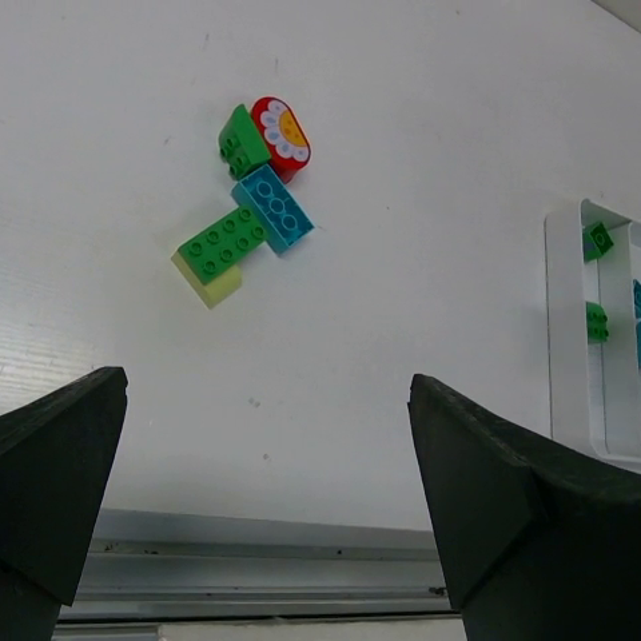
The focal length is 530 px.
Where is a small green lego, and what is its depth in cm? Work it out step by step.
Location: (598, 243)
Edge pixels: (596, 223), (599, 258)
Apparent size = sqrt((599 - 596)^2 + (258 - 223)^2) = 35 px
Real size: about 4.0 cm
Distance = focal length * real size / apparent size = 530 * 4.0 / 35 = 60.6 cm
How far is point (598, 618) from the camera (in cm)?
6.4
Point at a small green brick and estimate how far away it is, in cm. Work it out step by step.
Location: (237, 234)
Edge pixels: (212, 226), (236, 262)
Apparent size = sqrt((236 - 212)^2 + (262 - 226)^2) = 43 px
Real size: about 3.1 cm
Distance = focal length * real size / apparent size = 530 * 3.1 / 43 = 38.2 cm
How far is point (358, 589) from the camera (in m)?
0.410
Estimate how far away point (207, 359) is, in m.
0.384
